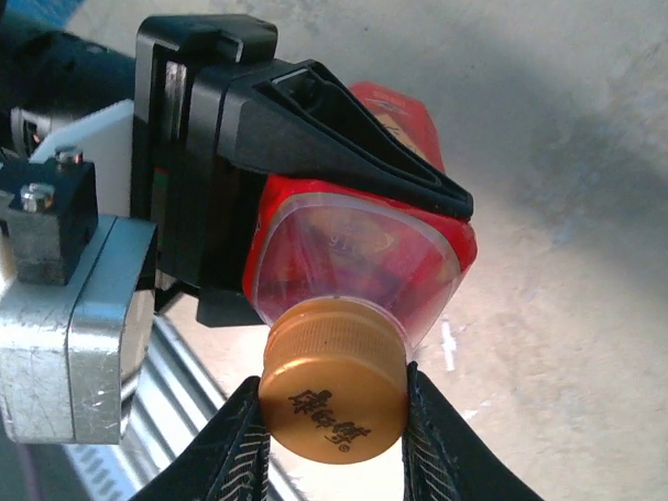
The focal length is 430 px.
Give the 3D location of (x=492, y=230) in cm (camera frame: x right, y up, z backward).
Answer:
(10.8, 1.4, -29.5)

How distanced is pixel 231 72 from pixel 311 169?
0.036m

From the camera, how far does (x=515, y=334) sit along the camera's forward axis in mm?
280

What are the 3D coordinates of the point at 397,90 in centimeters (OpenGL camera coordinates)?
(5.0, 12.4, -33.5)

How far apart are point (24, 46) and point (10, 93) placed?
0.055 ft

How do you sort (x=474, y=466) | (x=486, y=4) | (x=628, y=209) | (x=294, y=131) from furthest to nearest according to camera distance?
(x=486, y=4), (x=628, y=209), (x=294, y=131), (x=474, y=466)

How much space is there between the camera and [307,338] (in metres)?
0.088

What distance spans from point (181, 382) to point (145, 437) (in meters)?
0.056

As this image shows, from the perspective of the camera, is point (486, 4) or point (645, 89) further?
point (486, 4)

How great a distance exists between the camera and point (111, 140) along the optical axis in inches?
4.73

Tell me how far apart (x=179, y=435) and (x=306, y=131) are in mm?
317

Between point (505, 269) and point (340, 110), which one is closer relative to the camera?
point (340, 110)

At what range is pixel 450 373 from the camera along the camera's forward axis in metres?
0.288

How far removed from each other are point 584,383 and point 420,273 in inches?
8.14

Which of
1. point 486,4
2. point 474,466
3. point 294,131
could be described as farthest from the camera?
point 486,4

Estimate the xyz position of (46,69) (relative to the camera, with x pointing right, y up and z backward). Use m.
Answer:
(-0.097, 0.061, -0.143)

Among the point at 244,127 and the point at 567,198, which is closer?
the point at 244,127

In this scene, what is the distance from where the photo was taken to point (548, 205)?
0.286 metres

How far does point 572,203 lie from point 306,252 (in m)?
0.234

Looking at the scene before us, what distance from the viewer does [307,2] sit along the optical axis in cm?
37.7

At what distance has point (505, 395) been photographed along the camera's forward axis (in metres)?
0.276

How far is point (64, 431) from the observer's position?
3.65 inches

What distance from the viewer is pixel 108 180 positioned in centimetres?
12.5
